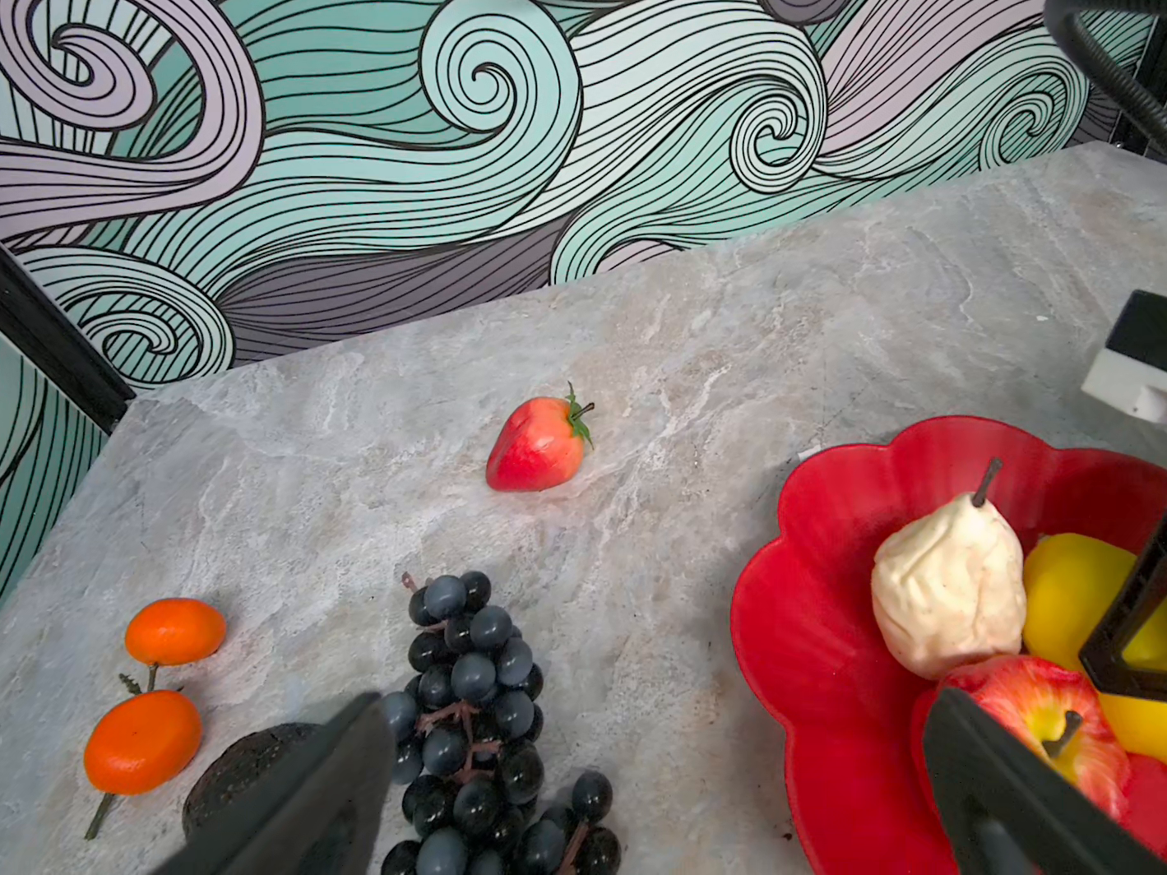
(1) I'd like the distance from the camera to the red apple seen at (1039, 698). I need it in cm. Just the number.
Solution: 20.3
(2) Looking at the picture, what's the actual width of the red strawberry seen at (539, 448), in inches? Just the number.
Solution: 2.3
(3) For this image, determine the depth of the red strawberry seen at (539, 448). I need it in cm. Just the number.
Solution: 36.3
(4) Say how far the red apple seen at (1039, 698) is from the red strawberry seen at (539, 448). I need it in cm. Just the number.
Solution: 27.9
